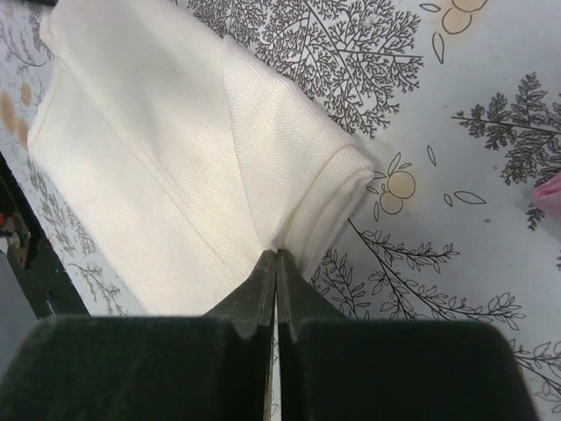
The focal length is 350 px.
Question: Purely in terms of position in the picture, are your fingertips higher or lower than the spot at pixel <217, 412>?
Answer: higher

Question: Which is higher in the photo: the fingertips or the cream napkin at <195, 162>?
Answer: the cream napkin at <195, 162>

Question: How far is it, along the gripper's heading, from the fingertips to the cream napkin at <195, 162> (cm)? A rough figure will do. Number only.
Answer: 5

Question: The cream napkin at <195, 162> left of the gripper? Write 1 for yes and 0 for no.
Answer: 1

